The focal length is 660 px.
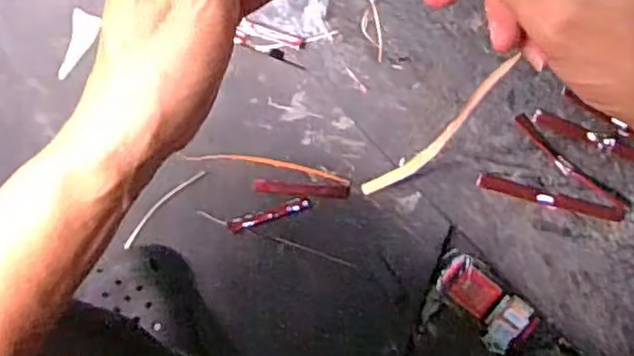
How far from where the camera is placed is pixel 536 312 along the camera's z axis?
704mm

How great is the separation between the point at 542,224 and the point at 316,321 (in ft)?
0.858

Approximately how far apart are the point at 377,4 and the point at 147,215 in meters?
0.333

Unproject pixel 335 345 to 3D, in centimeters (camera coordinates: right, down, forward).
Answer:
(2.0, 18.3, 72.5)

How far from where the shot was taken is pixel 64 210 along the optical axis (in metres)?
0.272

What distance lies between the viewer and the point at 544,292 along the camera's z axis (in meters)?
0.698

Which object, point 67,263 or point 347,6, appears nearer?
point 67,263

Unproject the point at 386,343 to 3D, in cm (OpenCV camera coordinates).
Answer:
(7.5, 17.9, 72.1)

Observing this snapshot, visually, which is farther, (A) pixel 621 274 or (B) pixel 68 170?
(A) pixel 621 274

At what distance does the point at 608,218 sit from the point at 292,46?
37.8 cm

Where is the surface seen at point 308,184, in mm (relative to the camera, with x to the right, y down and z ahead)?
(-9, 7, 724)

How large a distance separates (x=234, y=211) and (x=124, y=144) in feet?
1.517

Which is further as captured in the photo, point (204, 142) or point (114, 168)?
point (204, 142)

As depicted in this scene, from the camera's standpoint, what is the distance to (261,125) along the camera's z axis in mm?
717

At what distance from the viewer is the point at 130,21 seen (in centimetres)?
25.6

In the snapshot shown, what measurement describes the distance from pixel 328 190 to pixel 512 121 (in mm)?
209

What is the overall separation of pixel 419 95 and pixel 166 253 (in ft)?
1.045

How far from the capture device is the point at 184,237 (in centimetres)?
71.7

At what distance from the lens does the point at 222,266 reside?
2.378 feet

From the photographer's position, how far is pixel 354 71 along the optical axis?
0.711 m

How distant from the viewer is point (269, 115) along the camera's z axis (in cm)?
71.7
